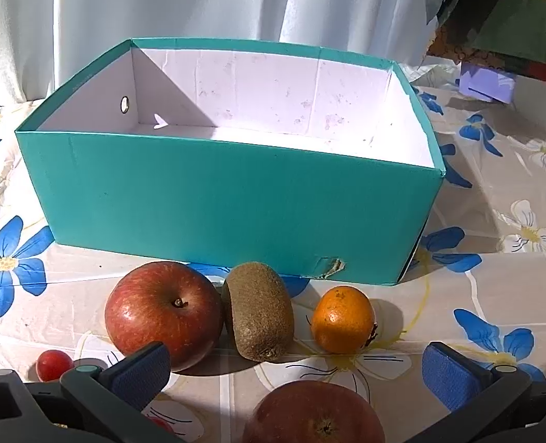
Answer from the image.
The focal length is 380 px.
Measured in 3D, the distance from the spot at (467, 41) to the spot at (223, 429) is 48.0 cm.
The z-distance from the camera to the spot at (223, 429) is 19.7 cm.
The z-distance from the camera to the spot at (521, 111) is 57.1 cm.
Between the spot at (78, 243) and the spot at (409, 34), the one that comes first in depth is the spot at (78, 243).
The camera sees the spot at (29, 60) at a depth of 45.1 cm.
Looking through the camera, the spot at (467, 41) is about 39.8 cm away.
